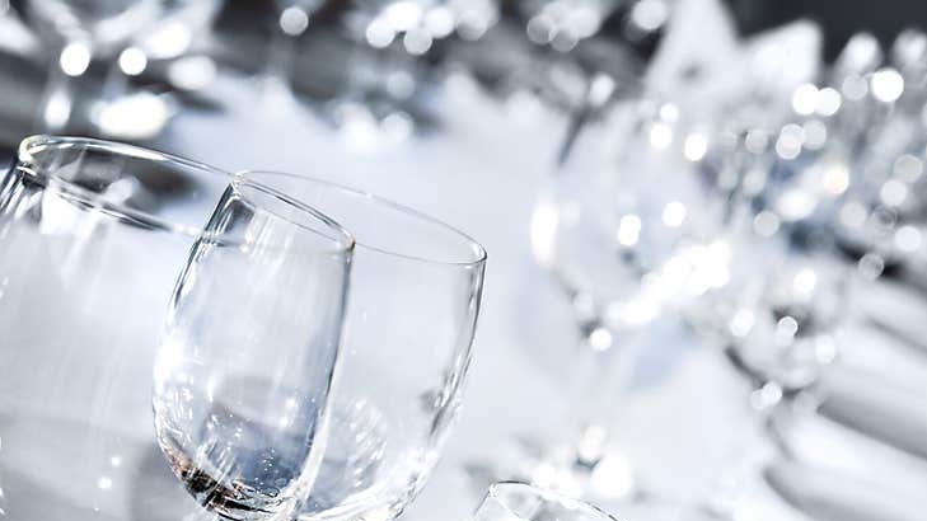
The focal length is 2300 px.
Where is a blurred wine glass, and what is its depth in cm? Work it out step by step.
Location: (618, 256)
Edges: (572, 492), (649, 103)
Size in pixels = √((649 − 572)² + (492 − 103)²) = 397 px
Actual size ≈ 15.4 cm
Distance = focal length × actual size / size in pixels = 2300 × 15.4 / 397 = 89.2 cm
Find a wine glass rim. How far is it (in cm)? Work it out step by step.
Location: (174, 159)
Edges: (17, 151), (352, 238)
Size in pixels = √((352 − 17)² + (238 − 151)²) = 346 px
Actual size ≈ 7.1 cm
Distance = focal length × actual size / size in pixels = 2300 × 7.1 / 346 = 47.2 cm
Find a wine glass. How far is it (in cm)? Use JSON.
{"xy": [129, 395], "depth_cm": 45.9}
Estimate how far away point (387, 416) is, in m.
0.56
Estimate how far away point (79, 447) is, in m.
0.45
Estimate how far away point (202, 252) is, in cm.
46.5
